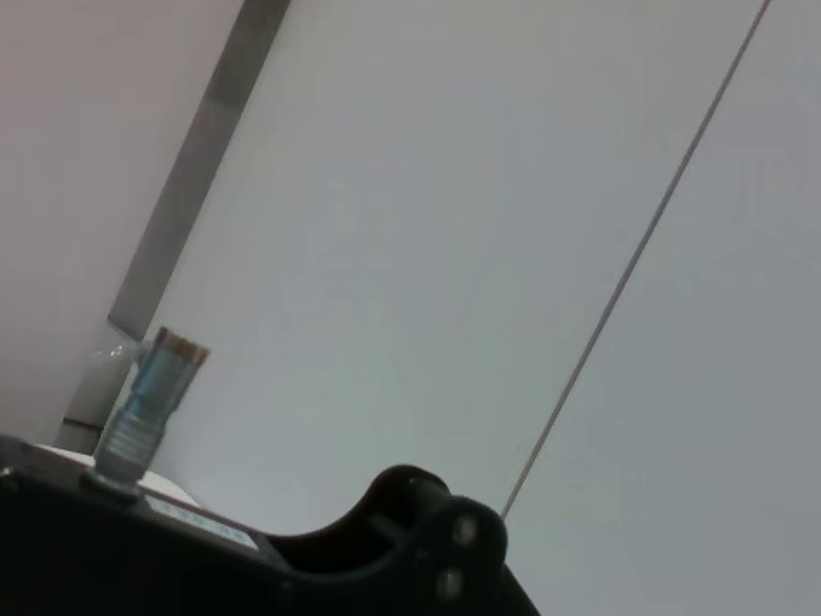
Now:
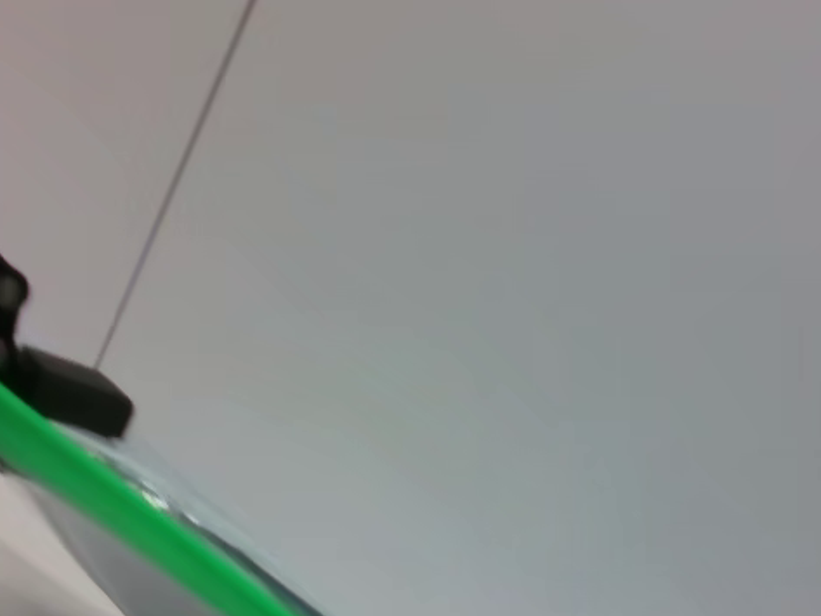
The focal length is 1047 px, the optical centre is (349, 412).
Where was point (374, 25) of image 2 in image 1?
[749, 298]
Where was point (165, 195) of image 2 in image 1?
[520, 445]
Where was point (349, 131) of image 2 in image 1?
[722, 398]
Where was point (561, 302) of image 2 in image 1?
out of view
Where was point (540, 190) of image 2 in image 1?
out of view
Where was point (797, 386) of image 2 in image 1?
out of view
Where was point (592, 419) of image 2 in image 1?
out of view
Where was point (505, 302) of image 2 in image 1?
out of view
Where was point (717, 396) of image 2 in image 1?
out of view
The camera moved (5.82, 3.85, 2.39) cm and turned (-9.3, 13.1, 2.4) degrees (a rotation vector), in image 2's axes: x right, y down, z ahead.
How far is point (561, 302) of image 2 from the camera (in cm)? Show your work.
In image 1: out of view, so can't triangulate
Depth ≈ 43.7 cm
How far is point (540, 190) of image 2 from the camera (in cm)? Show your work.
In image 1: out of view, so can't triangulate
Depth ≈ 44.7 cm
